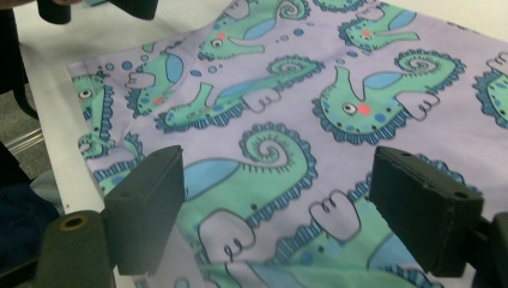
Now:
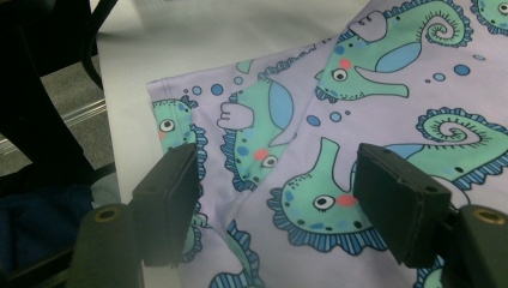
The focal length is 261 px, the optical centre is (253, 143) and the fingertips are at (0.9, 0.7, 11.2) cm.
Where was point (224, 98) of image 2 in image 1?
[132, 70]
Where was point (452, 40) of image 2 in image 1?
[296, 15]
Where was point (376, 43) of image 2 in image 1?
[243, 21]
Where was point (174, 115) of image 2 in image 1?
[91, 86]
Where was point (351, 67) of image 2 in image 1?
[225, 38]
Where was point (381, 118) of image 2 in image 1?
[244, 67]
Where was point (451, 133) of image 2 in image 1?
[286, 69]
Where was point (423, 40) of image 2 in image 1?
[277, 16]
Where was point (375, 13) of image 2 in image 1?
[241, 0]
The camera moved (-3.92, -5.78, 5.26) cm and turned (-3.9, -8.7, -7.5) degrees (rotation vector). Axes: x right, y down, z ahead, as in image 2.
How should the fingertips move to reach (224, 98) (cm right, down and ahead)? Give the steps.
Match in image 1: (132, 70)
Lens distortion: small
Corrected for the turn = (132, 70) rotated by (3.9, 8.7, 7.5) degrees = (186, 43)
Disparity in y = 43 - 98 = -55 px
Pixels from centre = 43 - 143 = -100 px
Depth = (focal length × move down - pixels from centre × move ahead) / disparity = (261 × (-5.78) - (-100) × 5.26) / (-55) = (-1508.58 - (-526)) / (-55) = -982.58 / (-55) = 17.9 cm
Right of the camera = (x - centre x) × depth / focal length = (224 - 253) × 17.9 / 261 = -2.0 cm
Down from the camera = (y - centre y) × depth / focal length = (98 - 143) × 17.9 / 261 = -3.1 cm
Offset = (right, down, depth) - fingertips = (-2.0, -3.1, 17.9) - (0.9, 0.7, 11.2) = (-2.9, -3.8, 6.7) cm
Would closing now pinch that exact spot? no
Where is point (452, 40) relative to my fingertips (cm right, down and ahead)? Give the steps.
Match in image 1: (296, 15)
Lens distortion: small
Corrected for the turn = (296, 15) rotated by (3.9, 8.7, 7.5) degrees = (360, -4)
Disparity in x = 360 - 452 = -92 px
Pixels from centre = 360 - 253 = 107 px
Depth = (focal length × move right - pixels from centre × move ahead) / disparity = (261 × (-3.92) - 107 × 5.26) / (-92) = (-1023.12 - 562.82) / (-92) = -1585.94 / (-92) = 17.2 cm
Right of the camera = (x - centre x) × depth / focal length = (452 - 253) × 17.2 / 261 = 13.1 cm
Down from the camera = (y - centre y) × depth / focal length = (40 - 143) × 17.2 / 261 = -6.8 cm
Offset = (right, down, depth) - fingertips = (13.1, -6.8, 17.2) - (0.9, 0.7, 11.2) = (12.2, -7.5, 6.0) cm
Would closing now pinch that exact spot? no
